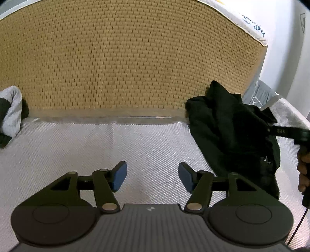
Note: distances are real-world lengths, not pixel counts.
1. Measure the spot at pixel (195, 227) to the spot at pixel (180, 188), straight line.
Roughly 18.2 centimetres
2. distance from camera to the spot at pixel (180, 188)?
Roughly 21.8 centimetres
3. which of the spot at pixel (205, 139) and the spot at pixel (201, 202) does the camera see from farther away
The spot at pixel (205, 139)
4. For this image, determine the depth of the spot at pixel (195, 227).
Roughly 4.6 centimetres
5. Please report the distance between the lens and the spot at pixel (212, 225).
Roughly 4.6 centimetres
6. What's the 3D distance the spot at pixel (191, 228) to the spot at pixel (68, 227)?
Roughly 5.0 centimetres
